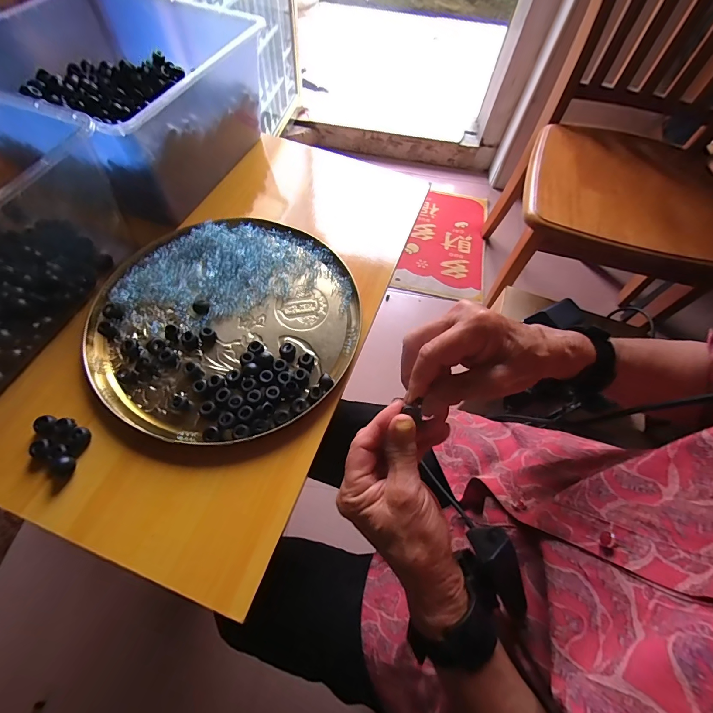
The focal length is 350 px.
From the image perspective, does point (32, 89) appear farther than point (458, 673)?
Yes

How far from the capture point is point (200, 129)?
0.43 meters

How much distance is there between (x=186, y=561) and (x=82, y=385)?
0.21 m

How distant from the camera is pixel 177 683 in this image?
89.1 cm

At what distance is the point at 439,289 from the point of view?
1.10 m

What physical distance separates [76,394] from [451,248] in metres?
1.11

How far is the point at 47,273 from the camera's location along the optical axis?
0.39 m

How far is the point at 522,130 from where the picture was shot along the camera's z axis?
1.19 metres

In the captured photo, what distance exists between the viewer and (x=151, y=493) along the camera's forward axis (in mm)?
315

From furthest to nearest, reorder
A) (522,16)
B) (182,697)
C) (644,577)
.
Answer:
1. (522,16)
2. (182,697)
3. (644,577)

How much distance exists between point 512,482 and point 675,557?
13.4cm

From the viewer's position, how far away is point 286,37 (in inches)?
43.48

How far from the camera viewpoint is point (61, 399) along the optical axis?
0.34 m

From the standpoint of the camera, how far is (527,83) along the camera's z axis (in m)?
1.10

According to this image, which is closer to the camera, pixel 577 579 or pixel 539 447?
pixel 577 579

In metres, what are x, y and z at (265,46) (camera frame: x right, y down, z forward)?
(-0.272, -0.921, 1.030)

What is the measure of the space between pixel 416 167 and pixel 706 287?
1045 mm

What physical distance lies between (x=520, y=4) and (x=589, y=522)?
136.6 cm

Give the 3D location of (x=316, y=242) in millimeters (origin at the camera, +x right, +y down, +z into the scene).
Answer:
(-53, -150, 456)

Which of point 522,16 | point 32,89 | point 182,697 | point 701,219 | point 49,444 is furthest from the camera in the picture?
point 522,16

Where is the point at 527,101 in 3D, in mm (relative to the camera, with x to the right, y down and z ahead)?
(550, -821, 1114)

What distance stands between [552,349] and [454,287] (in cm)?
88.4

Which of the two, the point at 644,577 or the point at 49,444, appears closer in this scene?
the point at 644,577
